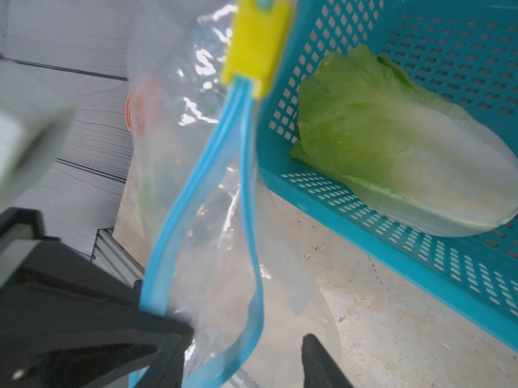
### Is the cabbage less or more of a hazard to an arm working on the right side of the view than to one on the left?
More

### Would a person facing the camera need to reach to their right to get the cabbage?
No

